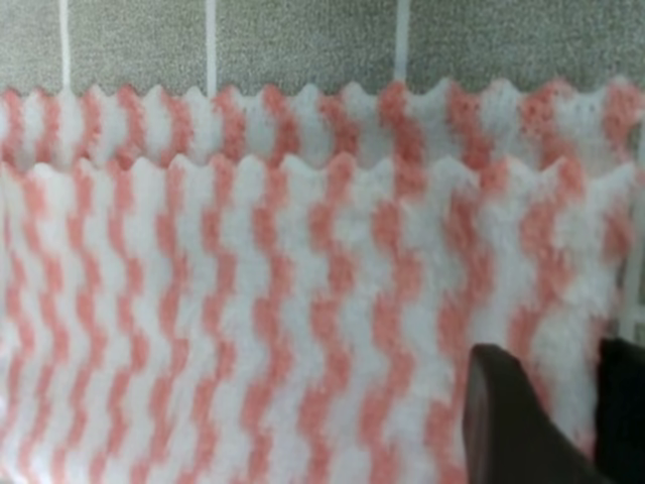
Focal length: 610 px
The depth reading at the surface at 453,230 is 0.128 meters.
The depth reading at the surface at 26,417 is 0.188 meters.
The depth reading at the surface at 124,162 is 0.163 meters.
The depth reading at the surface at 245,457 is 0.155 meters.
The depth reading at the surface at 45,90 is 0.174 meters.
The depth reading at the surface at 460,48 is 0.124 meters.
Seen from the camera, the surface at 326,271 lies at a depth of 0.142 meters.
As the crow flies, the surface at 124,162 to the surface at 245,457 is 0.083 meters.
